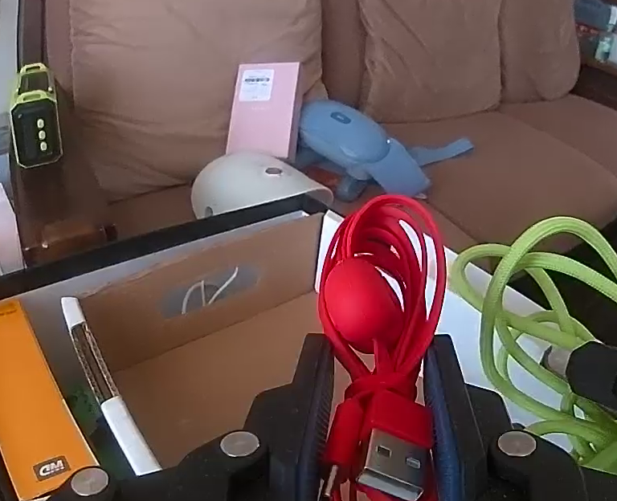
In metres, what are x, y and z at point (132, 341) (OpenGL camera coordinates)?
(-0.102, -0.053, -0.271)

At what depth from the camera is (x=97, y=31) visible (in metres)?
0.72

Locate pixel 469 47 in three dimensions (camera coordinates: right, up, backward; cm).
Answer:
(43.1, 55.6, -122.9)

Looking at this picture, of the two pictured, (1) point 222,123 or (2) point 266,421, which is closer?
(2) point 266,421

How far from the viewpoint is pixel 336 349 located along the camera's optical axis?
11.2 centimetres

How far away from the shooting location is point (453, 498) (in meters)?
0.07

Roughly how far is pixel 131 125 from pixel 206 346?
58.2 cm

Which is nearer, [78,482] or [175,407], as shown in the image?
[78,482]

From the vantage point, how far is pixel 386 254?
0.13 m

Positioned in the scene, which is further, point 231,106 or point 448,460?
point 231,106

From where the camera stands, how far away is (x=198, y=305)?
0.29 meters

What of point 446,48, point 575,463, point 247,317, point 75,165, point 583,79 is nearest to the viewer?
point 575,463

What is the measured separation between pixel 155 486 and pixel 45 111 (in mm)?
536

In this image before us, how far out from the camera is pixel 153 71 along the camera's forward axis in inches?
30.25

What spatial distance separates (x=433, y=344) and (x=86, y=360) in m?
0.17

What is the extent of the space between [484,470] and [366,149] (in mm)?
769

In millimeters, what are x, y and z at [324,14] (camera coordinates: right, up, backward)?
(26, 532, -1034)

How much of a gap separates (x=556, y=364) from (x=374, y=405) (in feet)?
0.33

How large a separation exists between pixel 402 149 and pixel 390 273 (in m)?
0.74

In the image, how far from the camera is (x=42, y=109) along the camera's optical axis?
490 mm

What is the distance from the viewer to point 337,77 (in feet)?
3.60

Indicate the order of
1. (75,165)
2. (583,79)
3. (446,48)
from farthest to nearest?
(583,79) → (446,48) → (75,165)

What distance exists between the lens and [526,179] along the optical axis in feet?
3.19
